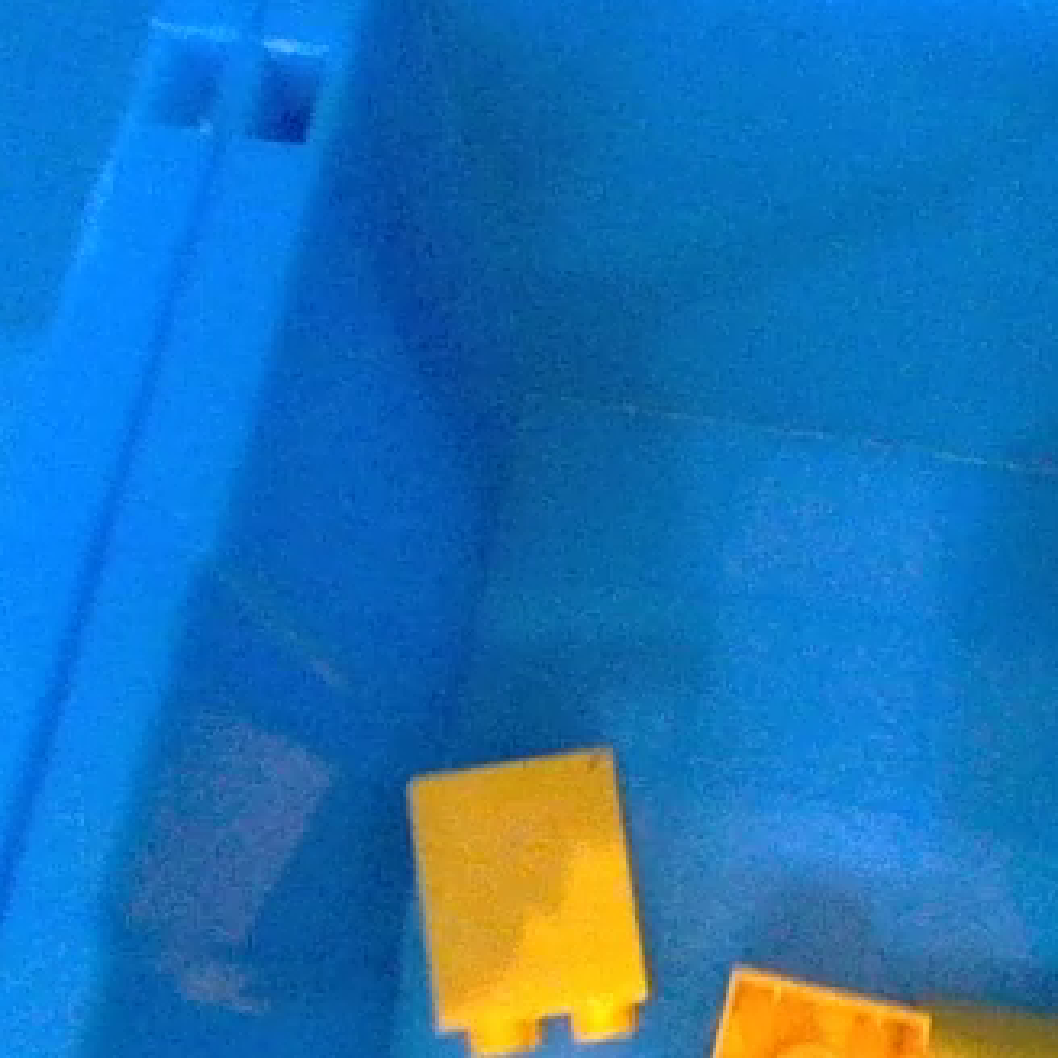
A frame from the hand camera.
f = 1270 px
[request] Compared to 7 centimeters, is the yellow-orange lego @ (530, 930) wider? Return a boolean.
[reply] false
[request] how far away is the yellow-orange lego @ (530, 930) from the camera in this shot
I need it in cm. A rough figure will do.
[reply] 19
